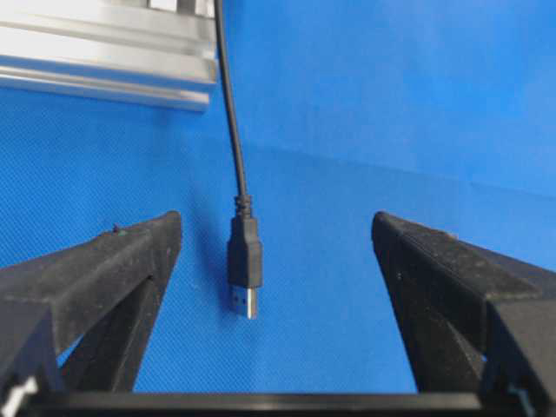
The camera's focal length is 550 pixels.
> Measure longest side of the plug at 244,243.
Roughly 4.6 cm
